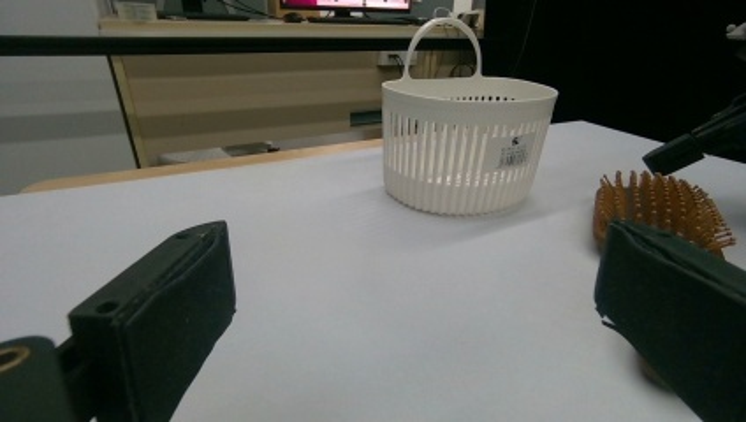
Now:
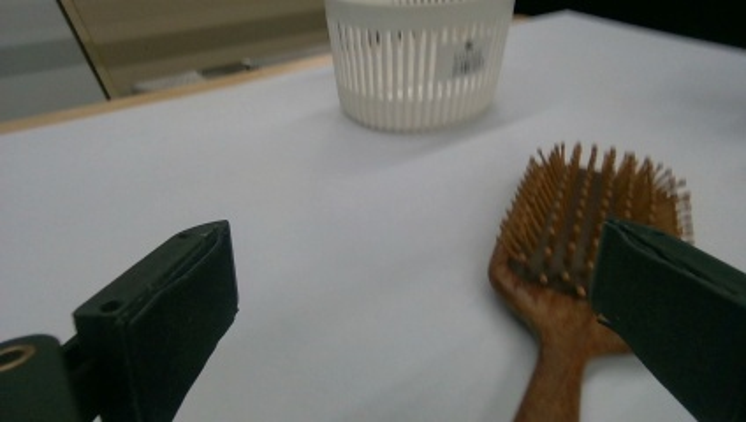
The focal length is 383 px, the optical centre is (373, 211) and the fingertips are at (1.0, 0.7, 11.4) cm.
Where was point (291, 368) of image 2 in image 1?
out of view
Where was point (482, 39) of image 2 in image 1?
[527, 136]
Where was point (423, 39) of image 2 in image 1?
[475, 131]
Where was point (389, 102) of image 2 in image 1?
[437, 186]
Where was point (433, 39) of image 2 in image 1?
[484, 132]
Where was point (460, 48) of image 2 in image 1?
[507, 142]
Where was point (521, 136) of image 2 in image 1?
[563, 226]
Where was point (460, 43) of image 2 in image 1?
[508, 138]
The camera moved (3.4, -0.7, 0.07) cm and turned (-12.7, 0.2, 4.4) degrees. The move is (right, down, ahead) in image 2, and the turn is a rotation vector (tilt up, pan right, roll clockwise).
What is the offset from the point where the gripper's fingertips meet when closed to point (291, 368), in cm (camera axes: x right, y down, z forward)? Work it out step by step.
Match in image 1: out of view, so can't triangulate
Depth ≈ 16.6 cm
Right of the camera = (x - centre x) * depth / focal length = (291 - 373) * 16.6 / 383 = -3.6 cm
Down from the camera = (y - centre y) * depth / focal length = (368 - 211) * 16.6 / 383 = 6.8 cm
From the fingertips = (right, down, depth) - fingertips = (-3.6, 6.8, 16.6) - (1.0, 0.7, 11.4) = (-4.6, 6.1, 5.2) cm
If I closed now, would that point be between the fingertips? no
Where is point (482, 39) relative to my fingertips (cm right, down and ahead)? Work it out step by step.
Match in image 1: (527, 136)
Lens distortion: small
Without the rotation = (527, 136) rotated by (12.7, -0.2, -4.4) degrees = (527, 30)
Disparity in x = 527 - 482 = 45 px
Pixels from centre = 527 - 373 = 154 px
Depth = (focal length * move right - pixels from centre * move ahead) / disparity = (383 * 3.4 - 154 * 0.07) / 45 = (1302.2 - 10.78) / 45 = 1291.42 / 45 = 28.7 cm
Right of the camera ≈ 8.3 cm
Down from the camera ≈ -13.0 cm
From the fingertips = (right, down, depth) - fingertips = (8.3, -13.0, 28.7) - (1.0, 0.7, 11.4) = (7.3, -13.7, 17.3) cm
If I closed now, would that point be between the fingertips? no
